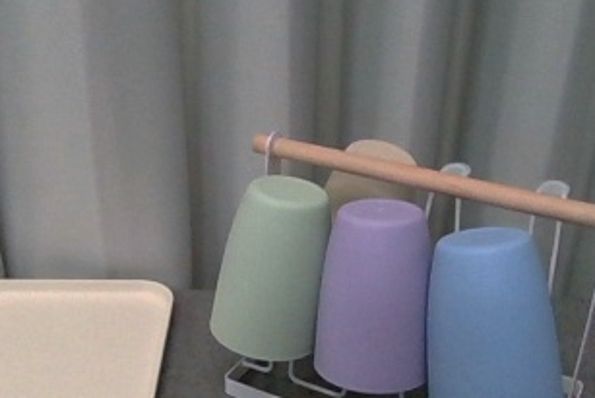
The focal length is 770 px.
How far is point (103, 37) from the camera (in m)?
0.601
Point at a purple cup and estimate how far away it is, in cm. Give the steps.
Pixel: (376, 270)
Edges: (368, 393), (378, 199)
Size in the image = √((378 − 368)² + (393 − 199)²) = 194 px
Real size ≈ 11.9 cm
Depth = focal length × real size ÷ size in the image = 770 × 11.9 ÷ 194 = 47.2 cm
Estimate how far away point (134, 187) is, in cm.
67.4
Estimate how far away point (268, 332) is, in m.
0.509
